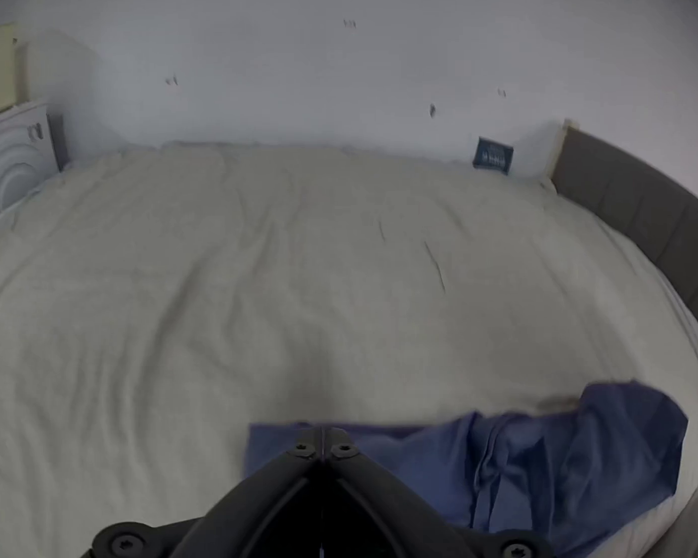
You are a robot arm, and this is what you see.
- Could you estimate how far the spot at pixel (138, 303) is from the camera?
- Somewhere near 25 centimeters.
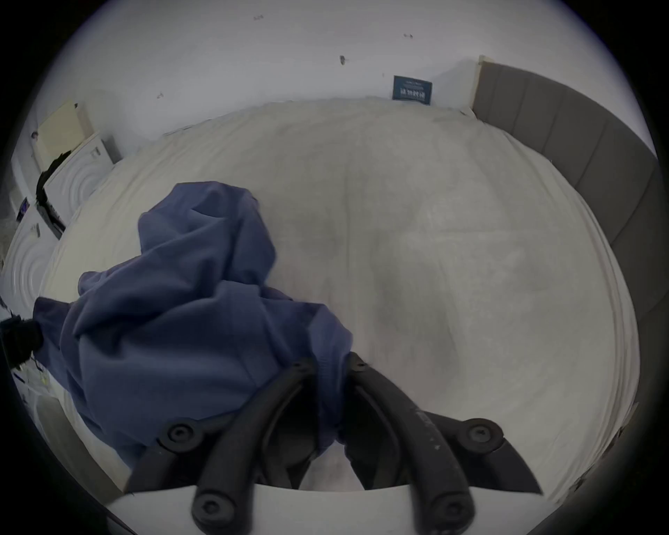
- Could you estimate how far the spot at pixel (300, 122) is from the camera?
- Somewhere near 34 centimeters.
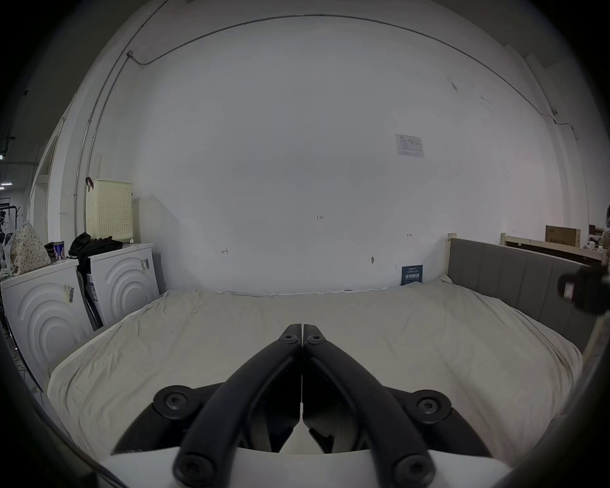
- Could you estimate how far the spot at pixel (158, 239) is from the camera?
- Somewhere near 119 centimeters.
